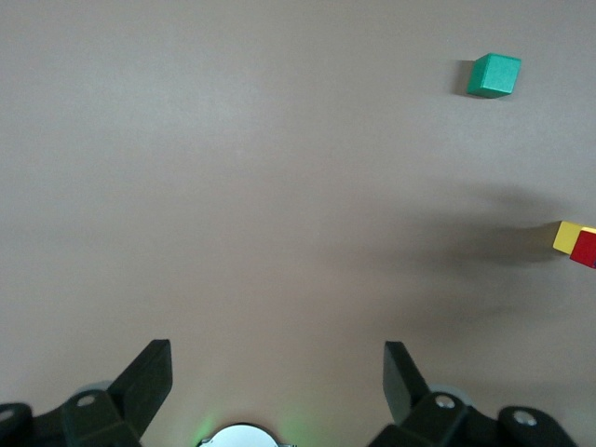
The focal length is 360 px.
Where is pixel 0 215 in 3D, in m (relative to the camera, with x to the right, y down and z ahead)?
(-0.525, -0.021, 0.625)

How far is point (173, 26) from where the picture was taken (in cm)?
55.8

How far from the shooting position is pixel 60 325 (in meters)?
0.67

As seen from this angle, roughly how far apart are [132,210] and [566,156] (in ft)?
2.42

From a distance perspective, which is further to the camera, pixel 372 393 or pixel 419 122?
pixel 372 393

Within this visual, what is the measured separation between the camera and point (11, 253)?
0.64 m

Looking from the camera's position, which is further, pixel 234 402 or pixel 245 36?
pixel 234 402

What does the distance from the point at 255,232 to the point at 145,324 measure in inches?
10.80

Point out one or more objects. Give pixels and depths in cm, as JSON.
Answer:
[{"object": "yellow block", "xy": [567, 236], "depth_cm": 59.9}, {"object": "green cube", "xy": [494, 75], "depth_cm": 52.5}]

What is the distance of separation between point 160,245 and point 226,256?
118mm

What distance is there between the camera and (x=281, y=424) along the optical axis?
710 millimetres

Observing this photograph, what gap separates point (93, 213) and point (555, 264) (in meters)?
0.82

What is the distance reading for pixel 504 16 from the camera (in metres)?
0.55

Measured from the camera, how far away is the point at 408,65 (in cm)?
56.6

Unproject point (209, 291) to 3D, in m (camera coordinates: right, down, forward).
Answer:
(-0.165, 0.115, 0.651)

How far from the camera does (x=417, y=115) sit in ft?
1.91

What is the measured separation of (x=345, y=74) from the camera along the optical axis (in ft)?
1.87

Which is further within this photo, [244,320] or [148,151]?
[244,320]
